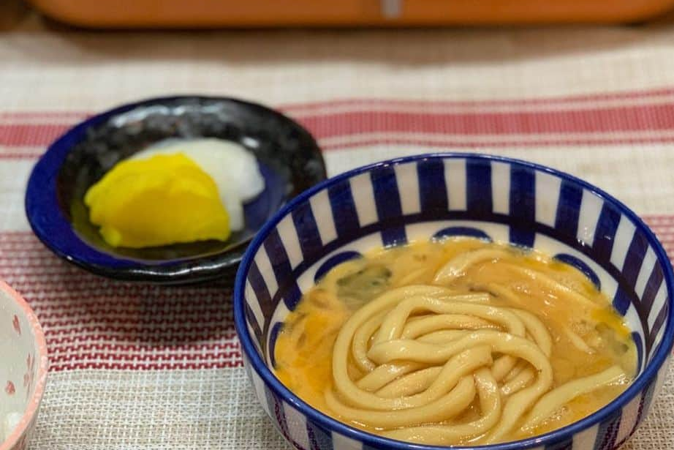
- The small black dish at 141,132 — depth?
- 0.623 meters
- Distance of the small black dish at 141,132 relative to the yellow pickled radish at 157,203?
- 0.070 meters
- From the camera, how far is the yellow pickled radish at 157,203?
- 0.563 meters
